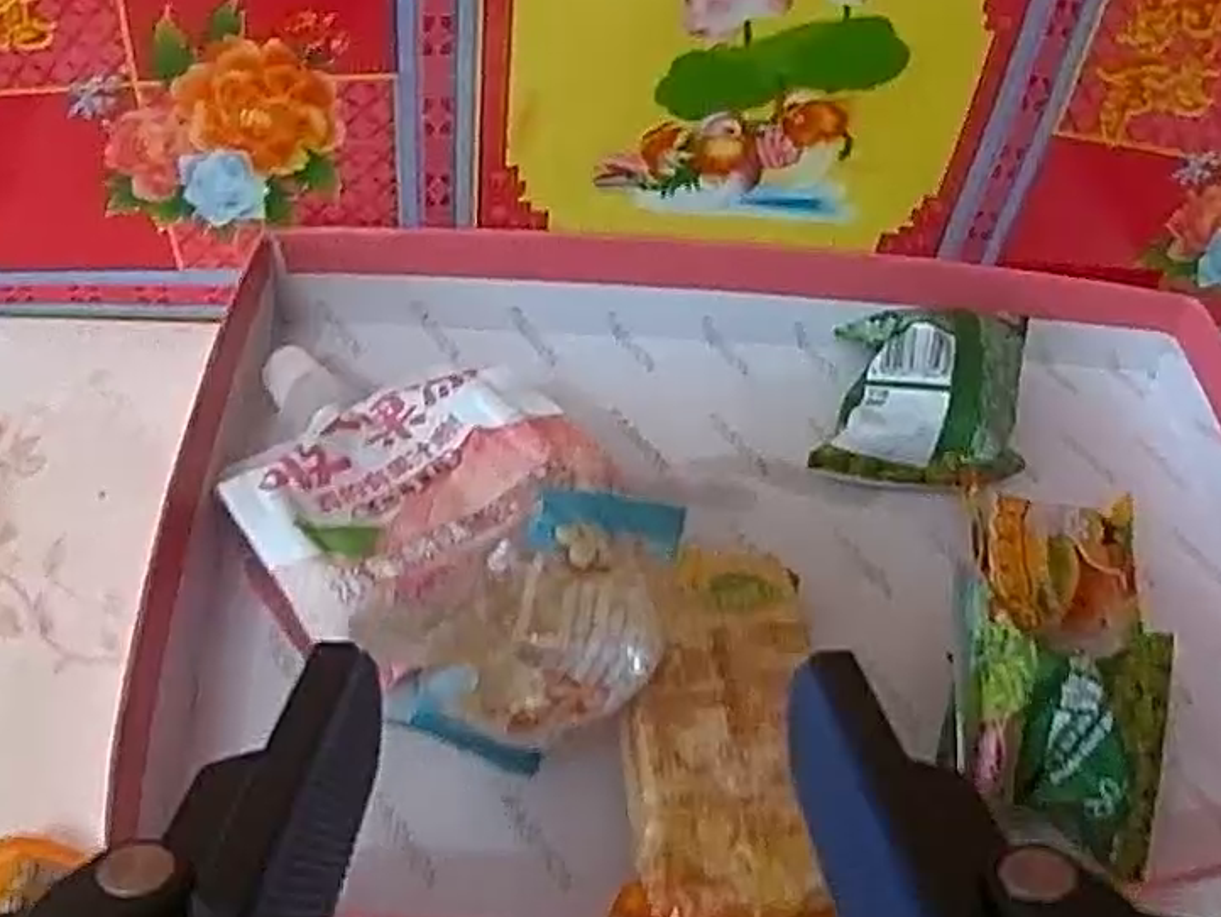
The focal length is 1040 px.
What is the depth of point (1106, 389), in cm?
29.3
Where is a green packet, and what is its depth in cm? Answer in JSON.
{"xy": [924, 413], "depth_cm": 24.9}
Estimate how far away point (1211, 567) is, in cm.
25.2
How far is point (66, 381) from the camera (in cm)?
26.3
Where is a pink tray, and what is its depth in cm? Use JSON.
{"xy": [707, 367], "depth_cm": 28.4}
